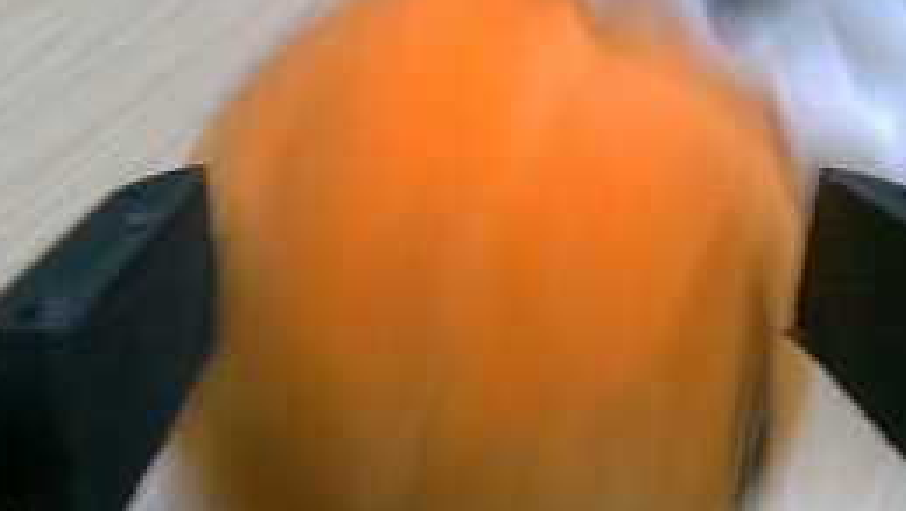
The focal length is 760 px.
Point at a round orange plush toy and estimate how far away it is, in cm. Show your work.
Position in the image: (505, 190)
Opposite edges: (218, 266), (795, 266)
Size in the image = 795 - 218 = 577 px
Real size ~ 7.3 cm
Distance from the camera = focal length * real size / size in the image = 760 * 7.3 / 577 = 9.6 cm
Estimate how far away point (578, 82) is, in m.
0.11
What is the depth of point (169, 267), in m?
0.08
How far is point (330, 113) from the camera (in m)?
0.10
